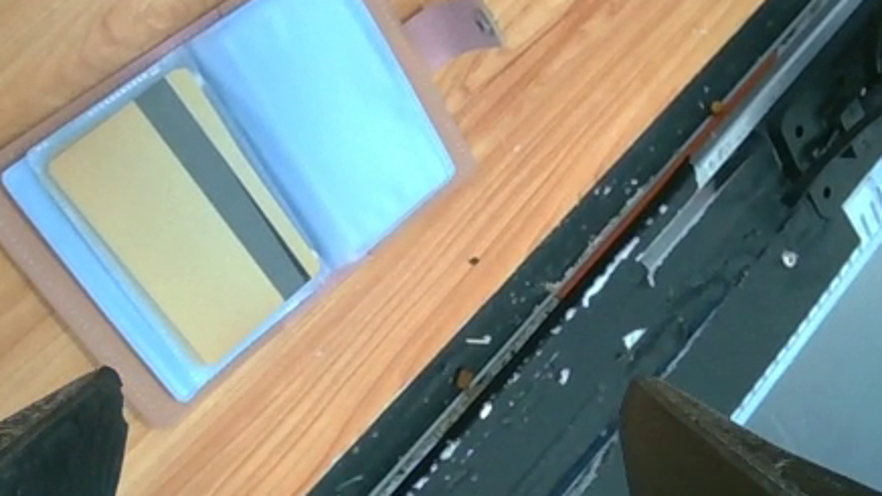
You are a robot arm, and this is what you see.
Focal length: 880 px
Hey, how wide's the gold VIP card? No need to be exact.
Answer: 5cm
Give an estimate of the overall length of the gold VIP card. No need to be exact.
Answer: 8cm
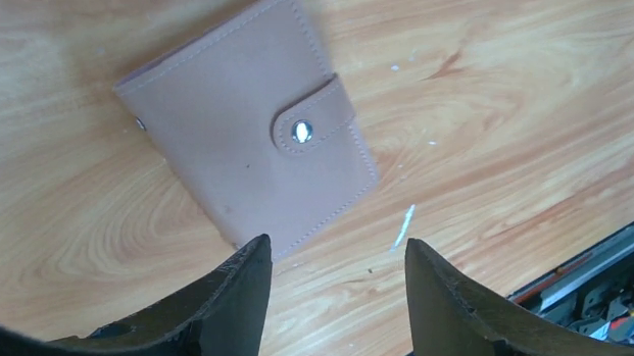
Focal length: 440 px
Hey, how wide's the card holder? No need to be exact.
Answer: 8cm
